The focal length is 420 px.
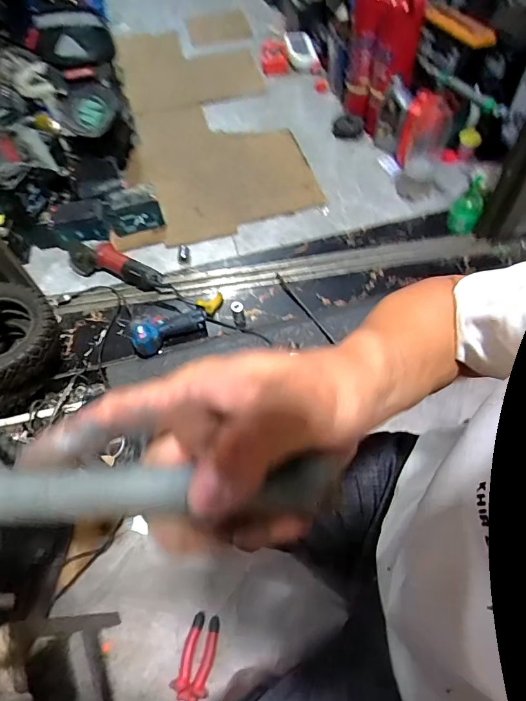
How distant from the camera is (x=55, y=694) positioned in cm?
73.3

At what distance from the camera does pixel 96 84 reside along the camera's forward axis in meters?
1.28

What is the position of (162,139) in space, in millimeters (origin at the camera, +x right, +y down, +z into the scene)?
(-382, -806, 1602)

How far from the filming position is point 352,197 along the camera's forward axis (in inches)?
53.28

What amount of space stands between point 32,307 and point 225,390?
972 millimetres

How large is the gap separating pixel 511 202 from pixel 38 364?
4.100 feet

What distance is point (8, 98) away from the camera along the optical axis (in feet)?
5.70

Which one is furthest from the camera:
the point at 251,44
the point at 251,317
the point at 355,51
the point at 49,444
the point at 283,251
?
the point at 251,44

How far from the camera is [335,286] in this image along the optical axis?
117.2 centimetres

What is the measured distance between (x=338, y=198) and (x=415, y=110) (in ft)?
1.23

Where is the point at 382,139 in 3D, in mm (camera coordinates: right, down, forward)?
(427, -753, 1498)

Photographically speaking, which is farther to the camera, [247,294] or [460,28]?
[460,28]

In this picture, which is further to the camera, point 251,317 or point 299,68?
point 299,68

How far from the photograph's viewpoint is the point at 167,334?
1061mm

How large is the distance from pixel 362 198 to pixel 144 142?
0.86 meters

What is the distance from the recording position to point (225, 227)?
1360 millimetres

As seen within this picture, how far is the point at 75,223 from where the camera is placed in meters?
1.24

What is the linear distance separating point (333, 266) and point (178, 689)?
1.01 meters

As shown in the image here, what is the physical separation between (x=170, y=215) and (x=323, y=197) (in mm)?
490

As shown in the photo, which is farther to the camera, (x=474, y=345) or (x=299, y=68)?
(x=299, y=68)

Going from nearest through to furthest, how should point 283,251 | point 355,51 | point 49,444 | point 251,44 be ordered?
point 49,444 → point 283,251 → point 355,51 → point 251,44

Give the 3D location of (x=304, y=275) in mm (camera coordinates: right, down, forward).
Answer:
(118, -212, 1187)

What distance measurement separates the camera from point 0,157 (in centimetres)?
114.7
